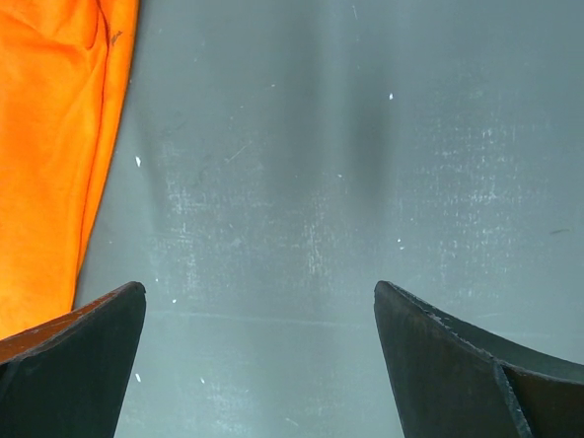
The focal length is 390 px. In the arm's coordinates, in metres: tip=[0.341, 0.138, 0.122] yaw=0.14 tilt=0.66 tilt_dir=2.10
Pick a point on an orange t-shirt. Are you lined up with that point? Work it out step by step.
Orange t-shirt: pixel (32, 165)
Spot straight below the gripper: (307, 226)
Error right in the picture ≈ -0.194 m
Error up in the picture ≈ 0.034 m
Picture right, in the arm's axes = (cos(yaw), sin(yaw)) = (cos(0.14), sin(0.14)) = (0.990, 0.140)
Picture up, in the arm's axes = (-sin(yaw), cos(yaw)) = (-0.140, 0.990)
Move = error right × picture right + error up × picture up = -0.194 × (0.990, 0.140) + 0.034 × (-0.140, 0.990) = (-0.197, 0.006) m
Target = tip + move = (0.341, 0.138) + (-0.197, 0.006) = (0.144, 0.144) m
Length of the move = √((-0.197)² + 0.006²) = 0.197 m
Lined up (within 0.02 m)? 0.197 ≥ 0.02, so no
